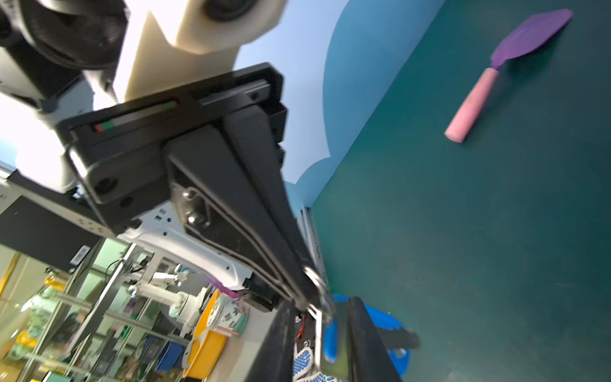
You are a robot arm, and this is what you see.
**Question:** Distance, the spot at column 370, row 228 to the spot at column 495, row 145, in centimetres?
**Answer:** 23.1 cm

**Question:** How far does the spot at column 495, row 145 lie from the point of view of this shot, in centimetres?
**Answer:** 32.4 cm

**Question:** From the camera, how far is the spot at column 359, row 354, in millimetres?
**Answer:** 76 mm

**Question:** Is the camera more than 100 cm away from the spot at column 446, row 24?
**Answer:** no

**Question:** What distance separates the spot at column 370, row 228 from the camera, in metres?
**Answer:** 0.486 m

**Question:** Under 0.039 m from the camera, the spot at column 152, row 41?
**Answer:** no

